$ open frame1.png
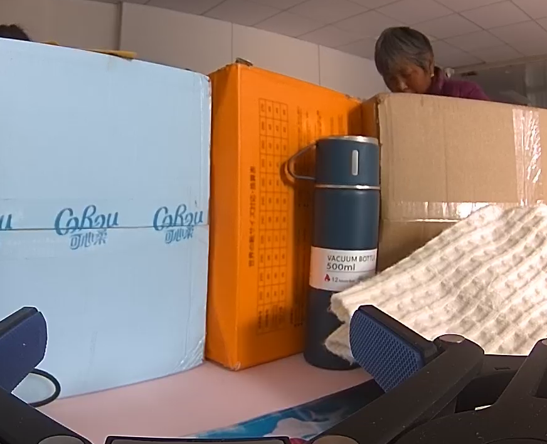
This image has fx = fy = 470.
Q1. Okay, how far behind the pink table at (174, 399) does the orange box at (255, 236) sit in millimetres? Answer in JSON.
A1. {"estimate_mm": 78}

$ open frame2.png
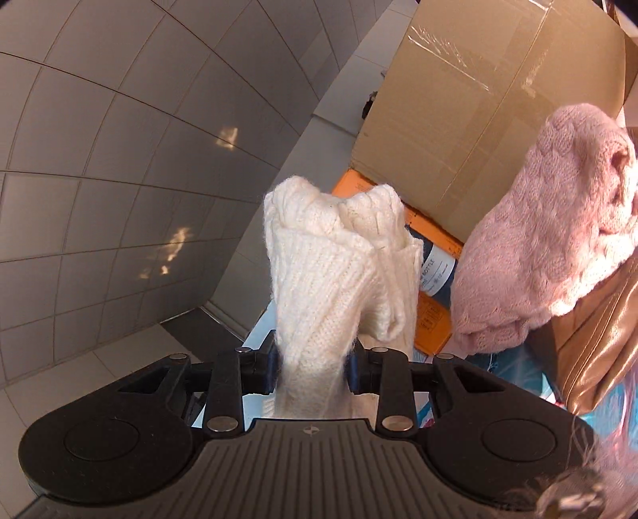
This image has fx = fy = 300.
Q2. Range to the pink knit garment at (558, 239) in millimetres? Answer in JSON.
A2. {"estimate_mm": 145}

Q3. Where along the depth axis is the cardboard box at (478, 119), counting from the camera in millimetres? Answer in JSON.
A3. {"estimate_mm": 280}

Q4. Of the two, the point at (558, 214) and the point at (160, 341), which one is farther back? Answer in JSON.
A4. {"estimate": "point at (160, 341)"}

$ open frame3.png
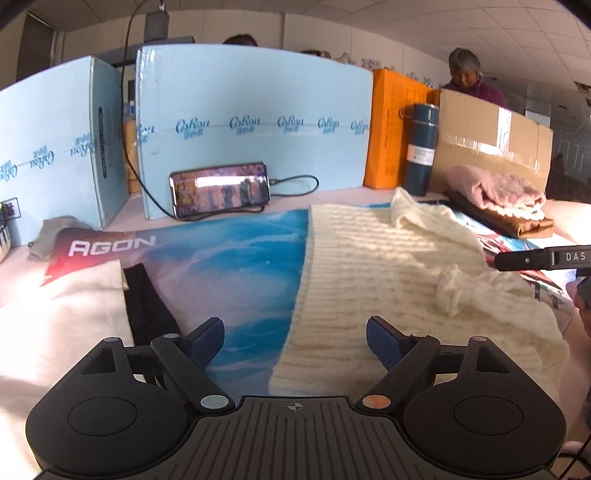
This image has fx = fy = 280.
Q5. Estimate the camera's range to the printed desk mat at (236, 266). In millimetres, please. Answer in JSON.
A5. {"estimate_mm": 282}

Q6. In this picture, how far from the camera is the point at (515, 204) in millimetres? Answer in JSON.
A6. {"estimate_mm": 422}

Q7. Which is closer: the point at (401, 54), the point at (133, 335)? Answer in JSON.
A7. {"estimate": "point at (133, 335)"}

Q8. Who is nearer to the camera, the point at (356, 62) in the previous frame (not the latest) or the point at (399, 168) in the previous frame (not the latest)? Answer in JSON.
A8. {"estimate": "point at (399, 168) in the previous frame (not the latest)"}

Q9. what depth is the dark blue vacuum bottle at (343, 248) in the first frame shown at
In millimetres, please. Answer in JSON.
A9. {"estimate_mm": 428}

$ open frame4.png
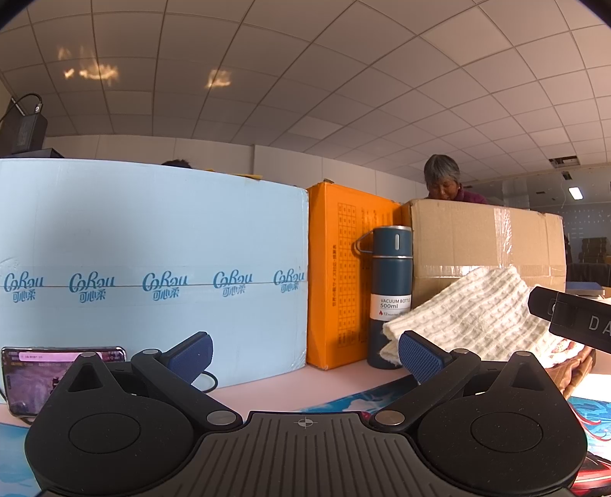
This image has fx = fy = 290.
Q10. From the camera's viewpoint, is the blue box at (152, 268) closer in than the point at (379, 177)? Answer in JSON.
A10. {"estimate": true}

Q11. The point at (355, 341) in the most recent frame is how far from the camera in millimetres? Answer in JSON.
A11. {"estimate_mm": 442}

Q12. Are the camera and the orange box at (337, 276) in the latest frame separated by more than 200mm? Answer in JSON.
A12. {"estimate": true}

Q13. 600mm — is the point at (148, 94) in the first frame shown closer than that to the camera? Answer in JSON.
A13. {"estimate": true}

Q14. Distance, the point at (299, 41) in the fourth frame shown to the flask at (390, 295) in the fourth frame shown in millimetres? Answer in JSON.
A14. {"estimate_mm": 2272}

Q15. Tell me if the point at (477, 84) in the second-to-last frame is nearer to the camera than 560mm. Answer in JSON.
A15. {"estimate": false}

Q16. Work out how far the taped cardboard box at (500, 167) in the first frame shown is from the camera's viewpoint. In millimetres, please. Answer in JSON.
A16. {"estimate_mm": 511}

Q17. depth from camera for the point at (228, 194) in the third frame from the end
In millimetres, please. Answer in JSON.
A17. {"estimate_mm": 3338}

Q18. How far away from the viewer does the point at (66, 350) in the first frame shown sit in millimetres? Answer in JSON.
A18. {"estimate_mm": 322}

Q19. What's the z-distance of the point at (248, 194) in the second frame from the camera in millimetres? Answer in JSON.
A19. {"estimate_mm": 3774}

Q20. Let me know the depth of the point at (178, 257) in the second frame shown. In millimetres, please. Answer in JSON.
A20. {"estimate_mm": 3174}

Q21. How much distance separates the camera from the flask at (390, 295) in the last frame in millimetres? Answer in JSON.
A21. {"estimate_mm": 411}

